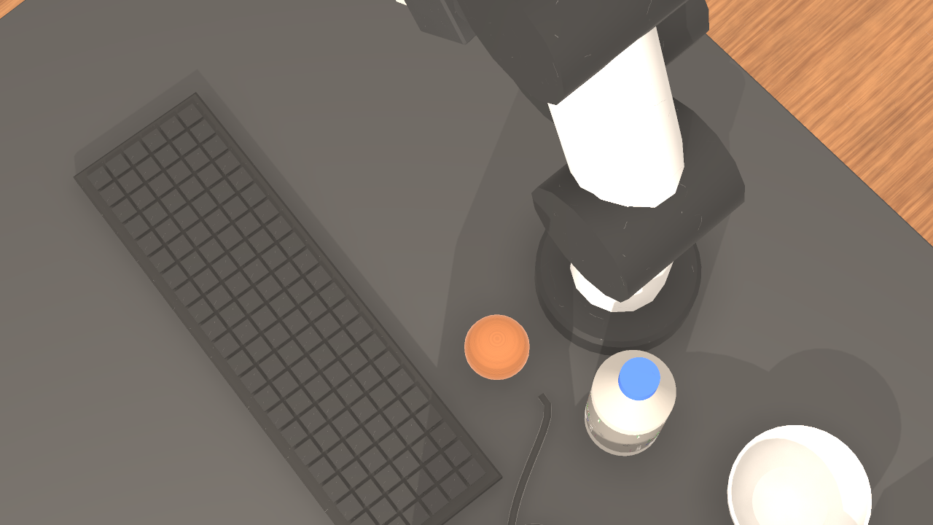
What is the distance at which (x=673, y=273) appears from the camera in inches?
49.02

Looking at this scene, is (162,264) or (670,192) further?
(162,264)

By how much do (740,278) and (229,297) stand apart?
433 mm

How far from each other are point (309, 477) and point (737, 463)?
342 mm

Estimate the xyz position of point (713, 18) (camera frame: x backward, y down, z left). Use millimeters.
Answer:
(-2121, -344, -349)

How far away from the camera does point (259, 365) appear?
124.3cm

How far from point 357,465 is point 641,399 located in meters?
0.247

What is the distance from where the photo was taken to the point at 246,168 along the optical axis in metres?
1.301

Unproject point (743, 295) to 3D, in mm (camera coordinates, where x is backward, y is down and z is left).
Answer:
(-1275, 28, -235)

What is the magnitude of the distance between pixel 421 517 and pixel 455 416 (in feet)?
0.300

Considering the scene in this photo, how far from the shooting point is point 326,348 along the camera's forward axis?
49.09 inches

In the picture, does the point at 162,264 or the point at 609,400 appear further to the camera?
the point at 162,264

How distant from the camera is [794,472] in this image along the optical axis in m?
1.223

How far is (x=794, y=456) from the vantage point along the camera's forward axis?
122.1 cm

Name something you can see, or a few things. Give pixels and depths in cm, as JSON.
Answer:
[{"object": "keyboard", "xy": [285, 326], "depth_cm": 125.6}, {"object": "bottle", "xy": [629, 402], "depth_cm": 112.4}]

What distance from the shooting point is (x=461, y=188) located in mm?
1308

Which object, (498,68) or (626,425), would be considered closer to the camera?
(626,425)

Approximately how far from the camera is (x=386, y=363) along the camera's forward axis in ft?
4.075
